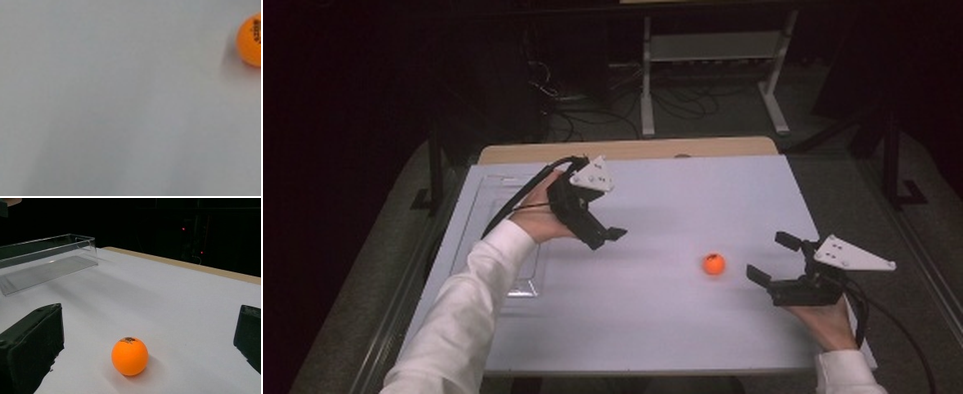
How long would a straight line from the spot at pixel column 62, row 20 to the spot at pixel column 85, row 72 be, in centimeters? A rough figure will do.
8 cm
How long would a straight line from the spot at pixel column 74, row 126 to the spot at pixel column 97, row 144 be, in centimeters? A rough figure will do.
3 cm
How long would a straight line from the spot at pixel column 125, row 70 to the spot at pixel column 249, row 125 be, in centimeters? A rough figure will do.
12 cm
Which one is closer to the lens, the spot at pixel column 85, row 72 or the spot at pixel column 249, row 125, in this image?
the spot at pixel column 249, row 125
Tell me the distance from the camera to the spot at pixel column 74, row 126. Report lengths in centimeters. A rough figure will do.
33 cm
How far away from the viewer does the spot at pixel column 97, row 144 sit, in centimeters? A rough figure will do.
32 cm
